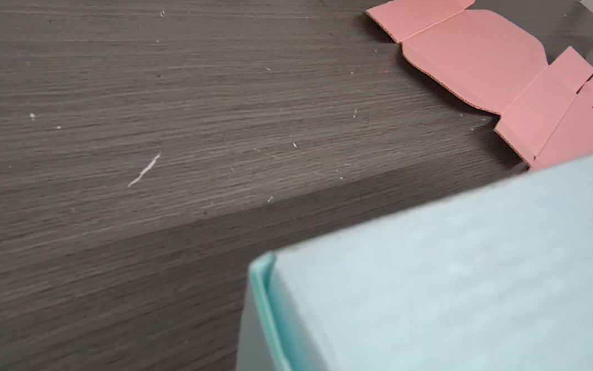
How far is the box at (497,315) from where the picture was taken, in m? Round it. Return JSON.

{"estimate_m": 0.06}

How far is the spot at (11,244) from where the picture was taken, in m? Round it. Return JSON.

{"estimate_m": 0.14}

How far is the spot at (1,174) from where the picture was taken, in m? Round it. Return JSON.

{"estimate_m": 0.16}

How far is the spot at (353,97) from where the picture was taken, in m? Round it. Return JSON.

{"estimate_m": 0.27}

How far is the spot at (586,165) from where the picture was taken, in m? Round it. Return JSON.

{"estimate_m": 0.09}

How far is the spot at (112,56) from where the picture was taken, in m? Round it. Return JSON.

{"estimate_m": 0.22}

